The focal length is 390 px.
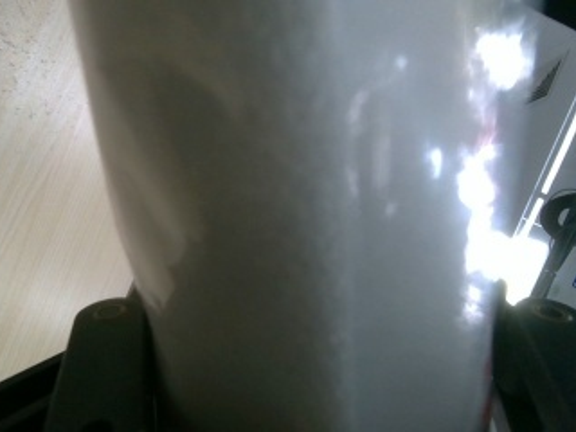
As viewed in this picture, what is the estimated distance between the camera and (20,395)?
0.067 metres

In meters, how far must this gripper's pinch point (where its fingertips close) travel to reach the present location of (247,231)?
0.056

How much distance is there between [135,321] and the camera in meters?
0.074

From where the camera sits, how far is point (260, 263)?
0.190ft

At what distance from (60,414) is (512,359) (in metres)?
0.072

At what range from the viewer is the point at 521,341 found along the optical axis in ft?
0.222

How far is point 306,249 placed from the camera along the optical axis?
0.058 m

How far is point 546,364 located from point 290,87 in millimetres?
56

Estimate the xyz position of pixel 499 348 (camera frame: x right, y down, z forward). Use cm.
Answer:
(3.8, 2.4, 7.2)

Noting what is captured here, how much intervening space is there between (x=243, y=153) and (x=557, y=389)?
55 mm

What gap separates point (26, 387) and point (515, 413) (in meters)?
0.087

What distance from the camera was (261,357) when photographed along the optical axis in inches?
2.40

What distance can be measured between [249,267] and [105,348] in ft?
0.101

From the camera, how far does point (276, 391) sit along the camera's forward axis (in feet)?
0.202

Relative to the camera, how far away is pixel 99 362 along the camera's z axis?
62 mm

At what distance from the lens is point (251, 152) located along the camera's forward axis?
0.055 metres

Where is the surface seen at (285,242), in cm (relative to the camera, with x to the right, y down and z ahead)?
(0.0, 0.4, 5.7)

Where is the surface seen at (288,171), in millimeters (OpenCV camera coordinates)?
(0, -6, 56)
